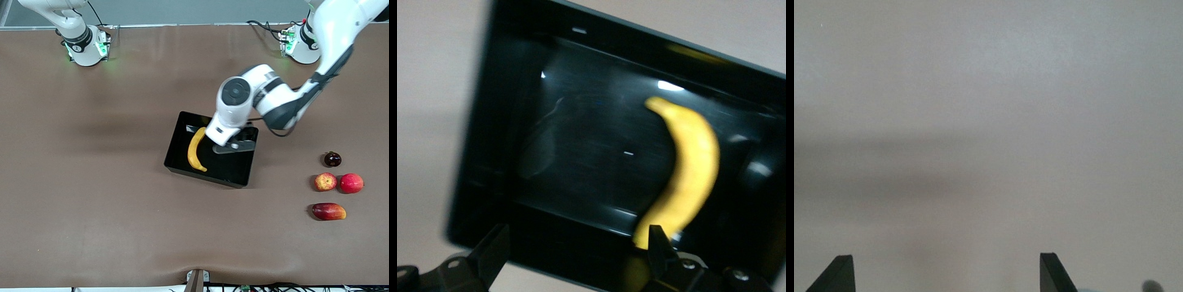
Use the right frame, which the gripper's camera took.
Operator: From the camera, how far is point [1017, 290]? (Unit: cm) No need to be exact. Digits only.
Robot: 70
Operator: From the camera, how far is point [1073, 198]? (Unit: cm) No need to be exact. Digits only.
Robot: 67
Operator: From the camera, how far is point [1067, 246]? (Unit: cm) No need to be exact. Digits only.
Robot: 69
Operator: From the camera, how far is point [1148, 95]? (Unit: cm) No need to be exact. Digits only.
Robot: 63
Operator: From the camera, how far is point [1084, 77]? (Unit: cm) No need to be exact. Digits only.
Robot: 62
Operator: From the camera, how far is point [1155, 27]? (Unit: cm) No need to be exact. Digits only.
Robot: 61
